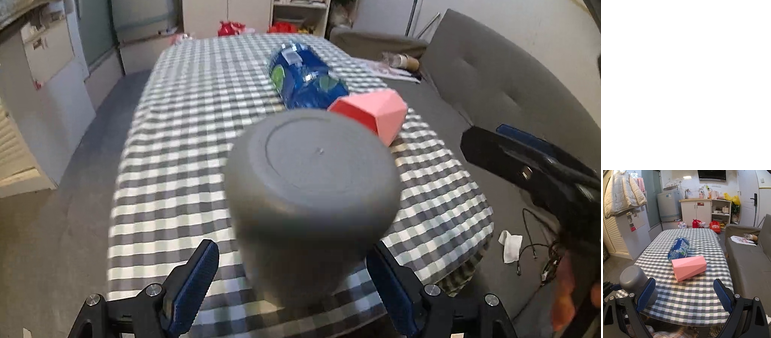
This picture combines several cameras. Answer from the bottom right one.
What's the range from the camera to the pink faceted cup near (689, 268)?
21.2 centimetres.
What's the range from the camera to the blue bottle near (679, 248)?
26.0 centimetres.
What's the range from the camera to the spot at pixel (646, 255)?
36.3 centimetres.
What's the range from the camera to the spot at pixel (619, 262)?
115.5 centimetres.
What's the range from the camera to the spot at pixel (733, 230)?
86.9 centimetres.
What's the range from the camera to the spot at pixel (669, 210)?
171.6 centimetres.
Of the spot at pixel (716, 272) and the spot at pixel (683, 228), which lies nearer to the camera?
The spot at pixel (716, 272).
